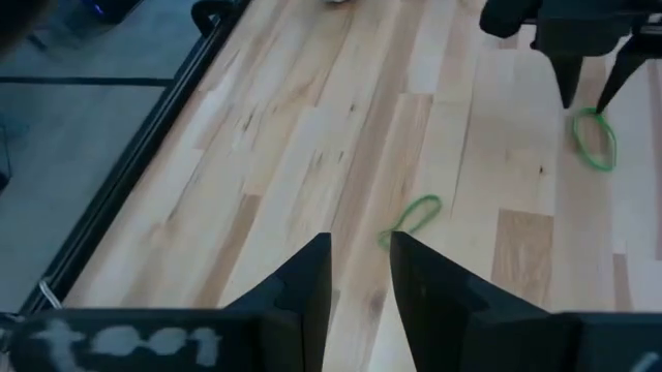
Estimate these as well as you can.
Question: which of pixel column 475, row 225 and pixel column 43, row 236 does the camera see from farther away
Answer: pixel column 43, row 236

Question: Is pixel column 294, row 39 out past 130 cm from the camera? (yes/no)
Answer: no

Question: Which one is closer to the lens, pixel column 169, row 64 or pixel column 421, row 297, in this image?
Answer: pixel column 421, row 297

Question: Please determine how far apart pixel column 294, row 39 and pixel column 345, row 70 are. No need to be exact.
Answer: 14 cm

